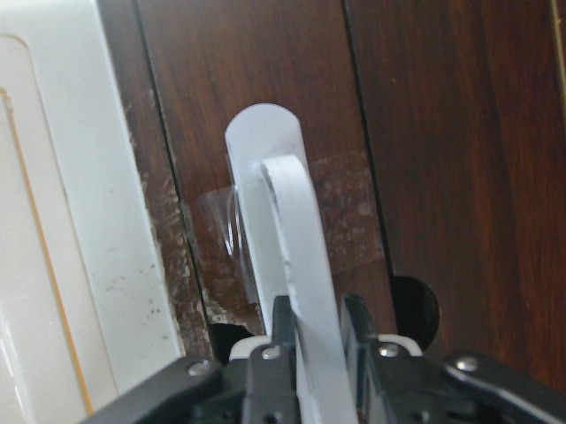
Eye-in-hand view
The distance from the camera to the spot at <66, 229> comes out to 15.8 cm.
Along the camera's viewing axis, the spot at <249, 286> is 16.8 cm out.
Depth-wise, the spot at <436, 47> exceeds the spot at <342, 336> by 3.5 cm.
